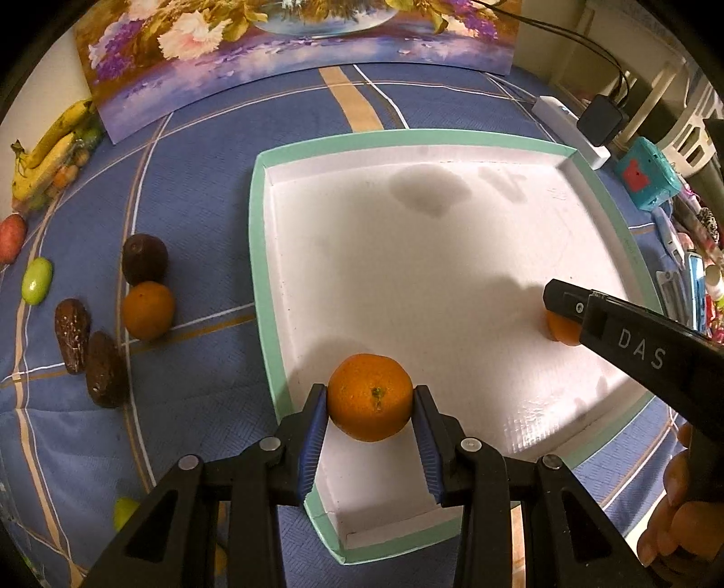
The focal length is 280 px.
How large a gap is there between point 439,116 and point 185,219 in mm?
232

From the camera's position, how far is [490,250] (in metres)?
0.164

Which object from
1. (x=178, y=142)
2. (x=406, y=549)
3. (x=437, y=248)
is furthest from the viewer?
(x=178, y=142)

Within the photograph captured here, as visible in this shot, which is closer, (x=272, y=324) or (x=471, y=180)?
(x=272, y=324)

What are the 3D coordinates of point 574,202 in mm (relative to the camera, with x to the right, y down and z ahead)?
(196, -109, 189)

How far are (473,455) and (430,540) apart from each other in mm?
66

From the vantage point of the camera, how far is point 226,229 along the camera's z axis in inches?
6.26

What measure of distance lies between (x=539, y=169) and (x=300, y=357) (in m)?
0.260

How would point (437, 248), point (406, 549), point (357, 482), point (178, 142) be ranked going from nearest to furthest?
point (406, 549) < point (357, 482) < point (437, 248) < point (178, 142)

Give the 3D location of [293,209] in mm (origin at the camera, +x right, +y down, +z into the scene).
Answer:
(-46, -69, 163)

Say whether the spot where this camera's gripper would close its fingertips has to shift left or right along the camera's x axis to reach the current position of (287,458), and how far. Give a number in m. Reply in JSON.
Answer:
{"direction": "left", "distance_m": 0.022}

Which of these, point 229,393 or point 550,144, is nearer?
point 229,393

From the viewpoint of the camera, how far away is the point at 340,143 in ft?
0.507

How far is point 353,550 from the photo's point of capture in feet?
0.318

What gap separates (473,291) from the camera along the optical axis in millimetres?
155

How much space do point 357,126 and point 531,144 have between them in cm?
15.2

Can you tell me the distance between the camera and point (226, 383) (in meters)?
0.135

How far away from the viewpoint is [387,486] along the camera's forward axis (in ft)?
0.403

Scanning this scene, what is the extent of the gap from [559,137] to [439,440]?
38.0 cm

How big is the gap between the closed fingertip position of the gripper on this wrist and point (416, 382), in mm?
27

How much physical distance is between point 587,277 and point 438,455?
19.5cm

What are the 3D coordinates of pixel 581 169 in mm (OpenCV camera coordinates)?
(212, -147, 181)

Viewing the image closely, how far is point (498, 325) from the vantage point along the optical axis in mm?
150

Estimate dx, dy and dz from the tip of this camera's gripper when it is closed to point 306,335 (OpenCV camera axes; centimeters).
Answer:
(-3.1, -2.6, 1.1)

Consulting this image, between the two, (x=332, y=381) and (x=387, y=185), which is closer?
(x=332, y=381)

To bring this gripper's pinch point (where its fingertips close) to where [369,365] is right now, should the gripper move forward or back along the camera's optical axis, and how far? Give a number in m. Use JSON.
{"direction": "back", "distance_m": 0.019}

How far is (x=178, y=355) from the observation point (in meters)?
0.136
